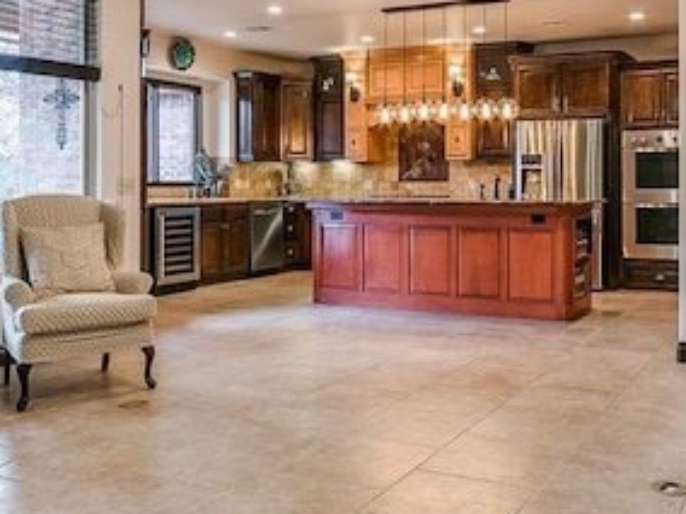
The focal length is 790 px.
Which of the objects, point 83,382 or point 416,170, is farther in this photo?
point 416,170

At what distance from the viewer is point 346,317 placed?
7.05 meters

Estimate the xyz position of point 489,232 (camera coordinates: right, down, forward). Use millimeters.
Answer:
(1270, -216, 6747)

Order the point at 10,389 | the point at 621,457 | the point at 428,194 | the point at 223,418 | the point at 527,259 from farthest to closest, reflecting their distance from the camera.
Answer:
the point at 428,194 → the point at 527,259 → the point at 10,389 → the point at 223,418 → the point at 621,457

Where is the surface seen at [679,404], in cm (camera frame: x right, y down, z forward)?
(180, 78, 415)

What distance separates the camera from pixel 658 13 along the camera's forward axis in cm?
749

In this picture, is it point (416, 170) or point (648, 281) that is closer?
point (648, 281)

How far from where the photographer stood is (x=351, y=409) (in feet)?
14.1

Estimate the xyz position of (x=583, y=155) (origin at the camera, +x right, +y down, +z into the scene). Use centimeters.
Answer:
(262, -110, 832)

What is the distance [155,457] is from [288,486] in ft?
2.37

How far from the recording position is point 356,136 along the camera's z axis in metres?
10.4

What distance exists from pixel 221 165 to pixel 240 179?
1.27 feet

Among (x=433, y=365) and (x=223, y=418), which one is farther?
(x=433, y=365)

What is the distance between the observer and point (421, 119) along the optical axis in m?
9.57

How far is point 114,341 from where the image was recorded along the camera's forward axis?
4.80 m

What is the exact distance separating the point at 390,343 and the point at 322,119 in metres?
5.56

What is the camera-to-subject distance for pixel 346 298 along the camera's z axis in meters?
7.62

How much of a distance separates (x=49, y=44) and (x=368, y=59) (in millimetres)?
4962

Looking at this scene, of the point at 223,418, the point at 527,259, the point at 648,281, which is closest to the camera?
the point at 223,418

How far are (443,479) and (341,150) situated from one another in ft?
25.3

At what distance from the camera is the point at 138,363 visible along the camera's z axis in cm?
562

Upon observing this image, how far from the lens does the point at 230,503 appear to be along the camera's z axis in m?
3.18

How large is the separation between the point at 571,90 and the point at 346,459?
6133 mm
